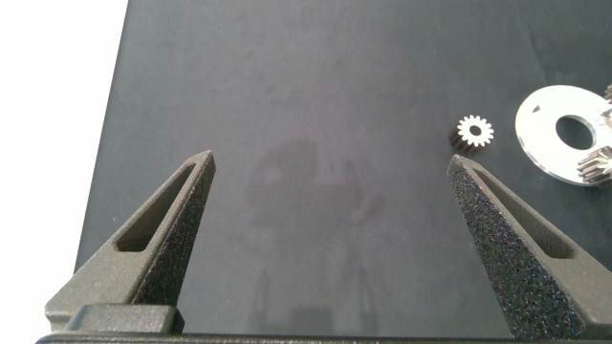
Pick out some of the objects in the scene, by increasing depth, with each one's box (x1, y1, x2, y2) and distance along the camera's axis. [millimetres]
1. small metal gear: [578, 146, 612, 186], 350 mm
2. small metal gear: [449, 115, 493, 153], 381 mm

